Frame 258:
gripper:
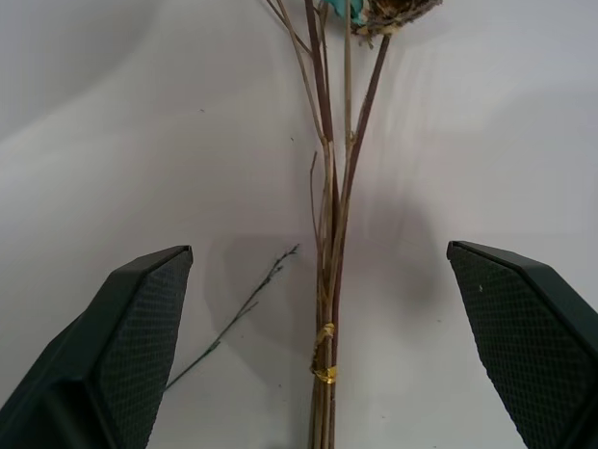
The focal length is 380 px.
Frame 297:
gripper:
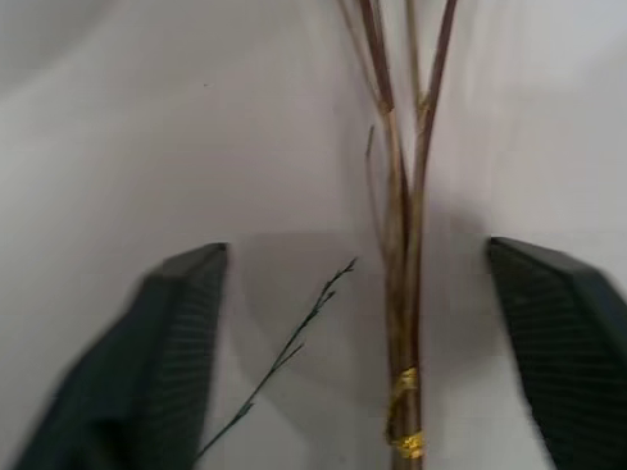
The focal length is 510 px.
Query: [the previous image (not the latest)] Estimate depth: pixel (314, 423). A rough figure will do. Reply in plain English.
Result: The distance between the lens and pixel (314, 423) is 107 mm.
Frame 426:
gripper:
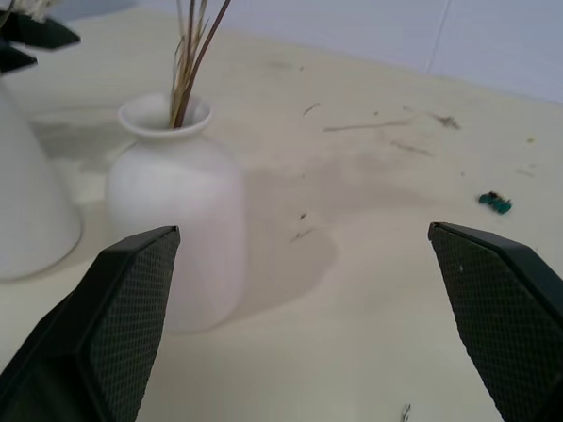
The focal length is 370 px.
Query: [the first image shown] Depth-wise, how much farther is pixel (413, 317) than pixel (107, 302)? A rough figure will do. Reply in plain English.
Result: The offset in depth of pixel (413, 317) relative to pixel (107, 302) is 47 mm.
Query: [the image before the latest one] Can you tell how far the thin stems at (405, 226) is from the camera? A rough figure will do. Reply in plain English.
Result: The thin stems at (405, 226) are at a depth of 110 mm.
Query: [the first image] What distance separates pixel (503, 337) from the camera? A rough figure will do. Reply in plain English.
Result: The image puts pixel (503, 337) at a depth of 80 mm.
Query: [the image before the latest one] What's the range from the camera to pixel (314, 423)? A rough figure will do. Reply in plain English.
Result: Seen from the camera, pixel (314, 423) lies at a depth of 107 mm.
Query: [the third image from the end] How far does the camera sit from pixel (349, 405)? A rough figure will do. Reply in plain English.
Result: The range from the camera to pixel (349, 405) is 111 mm.
